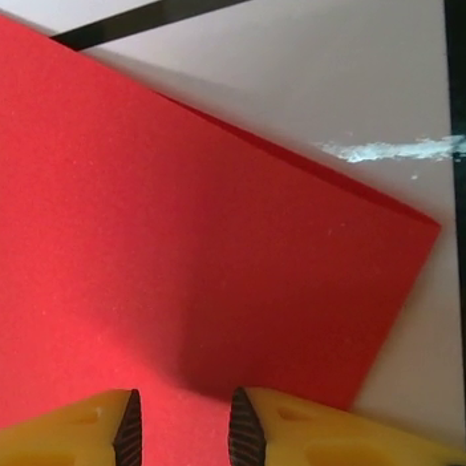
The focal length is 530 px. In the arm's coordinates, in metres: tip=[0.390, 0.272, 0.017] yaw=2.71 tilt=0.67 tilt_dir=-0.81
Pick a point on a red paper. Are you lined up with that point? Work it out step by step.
Red paper: at (166, 268)
Where the gripper would land if lowered vertically: (206, 401)
Gap right in the image ≈ -0.008 m
Gap up in the image ≈ 0.025 m
Image right, in the arm's axes = (cos(yaw), sin(yaw)) = (cos(2.71), sin(2.71)) = (-0.908, 0.418)
Image up, in the arm's axes = (-sin(yaw), cos(yaw)) = (-0.418, -0.908)
Move = gap right × image right + gap up × image up = -0.008 × (-0.908, 0.418) + 0.025 × (-0.418, -0.908) = (-0.003, -0.026) m
Target = tip + move = (0.390, 0.272) + (-0.003, -0.026) = (0.387, 0.246) m
Distance to move = √((-0.003)² + (-0.026)²) = 0.026 m
Lined up (within 0.02 m)? 0.026 ≥ 0.02, so no
